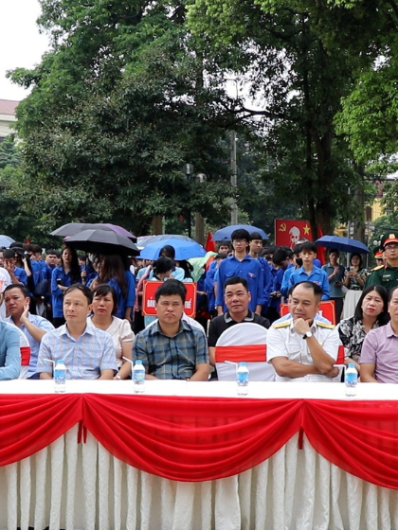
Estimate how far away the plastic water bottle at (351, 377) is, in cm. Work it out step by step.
Edge pixels: (351, 362), (351, 396)
Physical span ≈ 18.8 cm
Apparent span = 396 − 362 = 34 px
Focal length ≈ 840 px
Distance from the camera = focal length × physical span ÷ apparent span = 840 × 18.8 ÷ 34 = 464.5 cm
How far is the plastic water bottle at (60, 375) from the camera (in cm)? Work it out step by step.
Edge pixels: (59, 359), (59, 393)
Physical span ≈ 19.3 cm
Apparent span = 393 − 359 = 34 px
Distance from the camera = focal length × physical span ÷ apparent span = 840 × 19.3 ÷ 34 = 476.8 cm
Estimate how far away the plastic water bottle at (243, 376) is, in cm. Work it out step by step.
Edge pixels: (242, 362), (243, 395)
Physical span ≈ 18.8 cm
Apparent span = √((243 − 242)² + (395 − 362)²) = 33 px
Distance from the camera = focal length × physical span ÷ apparent span = 840 × 18.8 ÷ 33 = 478.5 cm
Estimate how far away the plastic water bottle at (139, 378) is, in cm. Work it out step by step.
Edge pixels: (138, 359), (138, 393)
Physical span ≈ 18.9 cm
Apparent span = 393 − 359 = 34 px
Distance from the camera = focal length × physical span ÷ apparent span = 840 × 18.9 ÷ 34 = 466.9 cm
